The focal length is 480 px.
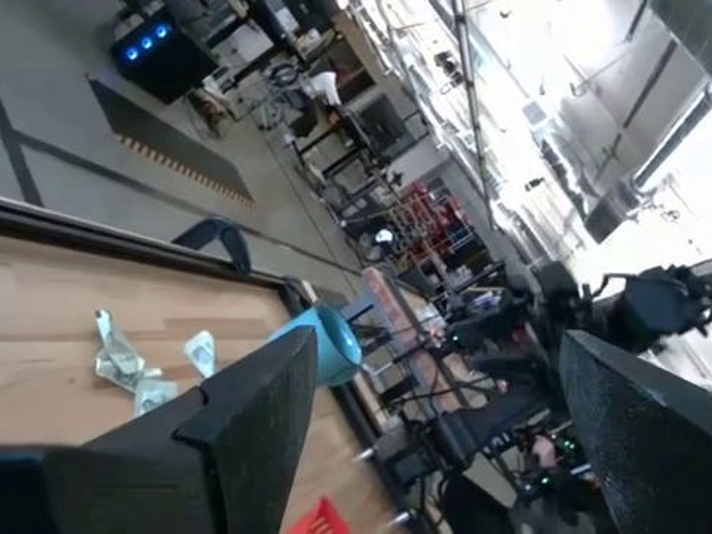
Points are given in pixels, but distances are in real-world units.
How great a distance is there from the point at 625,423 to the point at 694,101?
3.387 meters

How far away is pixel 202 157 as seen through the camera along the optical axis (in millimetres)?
3477

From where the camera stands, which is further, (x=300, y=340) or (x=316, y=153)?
(x=316, y=153)

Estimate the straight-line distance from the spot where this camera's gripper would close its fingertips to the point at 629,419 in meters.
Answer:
0.040

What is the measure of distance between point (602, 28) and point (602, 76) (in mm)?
448

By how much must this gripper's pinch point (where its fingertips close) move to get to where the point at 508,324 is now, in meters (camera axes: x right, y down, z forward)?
(0.158, 0.047, 0.442)

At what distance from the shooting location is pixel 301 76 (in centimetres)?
441.9

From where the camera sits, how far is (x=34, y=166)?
6.311ft

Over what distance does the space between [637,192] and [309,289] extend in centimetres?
341.6

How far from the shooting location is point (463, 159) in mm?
4445

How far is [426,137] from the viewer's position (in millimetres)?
4510

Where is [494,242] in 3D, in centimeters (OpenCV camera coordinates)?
(130.9, -23.0, 442.1)

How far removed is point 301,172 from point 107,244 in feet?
15.501

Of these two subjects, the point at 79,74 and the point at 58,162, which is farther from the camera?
the point at 79,74

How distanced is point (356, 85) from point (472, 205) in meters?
1.577

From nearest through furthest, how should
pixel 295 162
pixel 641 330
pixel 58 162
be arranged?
pixel 641 330
pixel 58 162
pixel 295 162

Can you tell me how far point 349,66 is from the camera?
4.573m

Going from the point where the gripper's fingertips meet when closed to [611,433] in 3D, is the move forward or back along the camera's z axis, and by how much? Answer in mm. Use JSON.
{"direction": "back", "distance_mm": 23}

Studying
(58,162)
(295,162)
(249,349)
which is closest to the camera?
(249,349)

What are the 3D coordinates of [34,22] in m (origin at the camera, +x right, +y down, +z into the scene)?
(-1.618, -1.237, 2.595)

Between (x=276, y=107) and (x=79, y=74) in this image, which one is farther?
(x=276, y=107)

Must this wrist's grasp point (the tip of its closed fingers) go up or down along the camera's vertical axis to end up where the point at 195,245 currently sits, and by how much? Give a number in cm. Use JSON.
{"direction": "up", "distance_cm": 5.1}

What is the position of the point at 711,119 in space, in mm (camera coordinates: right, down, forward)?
(2081, -868, 2610)

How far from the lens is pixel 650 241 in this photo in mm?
3597

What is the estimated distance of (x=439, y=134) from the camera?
4486mm

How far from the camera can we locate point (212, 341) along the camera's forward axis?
21.48 inches

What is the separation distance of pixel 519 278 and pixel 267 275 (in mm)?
420
